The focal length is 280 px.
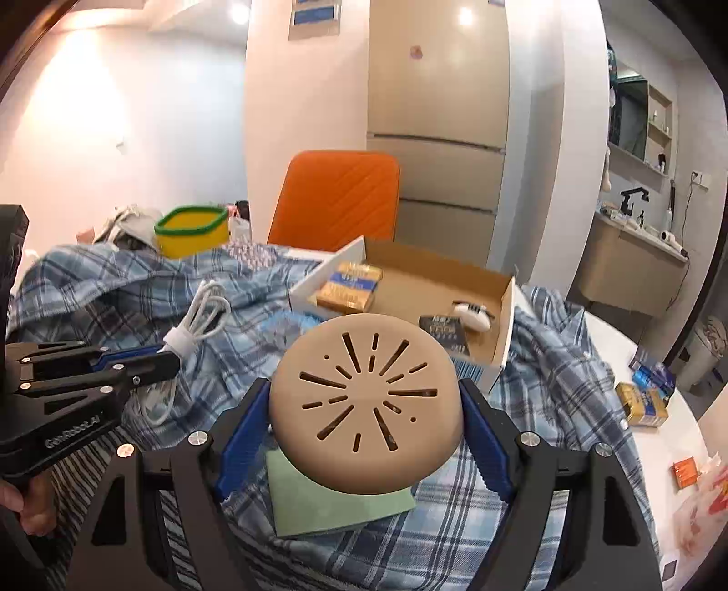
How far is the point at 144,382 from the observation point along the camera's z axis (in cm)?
12.0

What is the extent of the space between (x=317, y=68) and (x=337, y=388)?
5.649 ft

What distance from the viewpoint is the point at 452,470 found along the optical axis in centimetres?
18.0

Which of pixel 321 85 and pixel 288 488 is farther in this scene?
pixel 321 85

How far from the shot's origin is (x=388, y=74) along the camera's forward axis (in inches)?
28.95

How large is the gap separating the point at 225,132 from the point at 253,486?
3499 millimetres

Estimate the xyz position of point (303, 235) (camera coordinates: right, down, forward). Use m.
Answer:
(-0.164, -0.193, 0.727)

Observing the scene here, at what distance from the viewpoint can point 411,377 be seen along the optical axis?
0.105 metres

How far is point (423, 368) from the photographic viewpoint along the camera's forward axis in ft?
0.349

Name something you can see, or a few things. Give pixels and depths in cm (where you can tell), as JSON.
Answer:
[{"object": "cardboard box", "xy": [504, 309]}, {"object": "tan slotted dome", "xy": [366, 405], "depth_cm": 9.8}, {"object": "green cloth", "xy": [318, 503], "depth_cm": 15.0}]

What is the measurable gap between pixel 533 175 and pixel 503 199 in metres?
0.281

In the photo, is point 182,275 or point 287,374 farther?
point 182,275

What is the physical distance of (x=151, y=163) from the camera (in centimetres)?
178.7

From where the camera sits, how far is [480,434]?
82mm

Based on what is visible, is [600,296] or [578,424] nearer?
[578,424]

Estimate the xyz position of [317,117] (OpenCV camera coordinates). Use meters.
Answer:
(-0.263, -1.071, 1.304)

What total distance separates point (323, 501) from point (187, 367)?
0.181 m

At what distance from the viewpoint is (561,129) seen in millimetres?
726
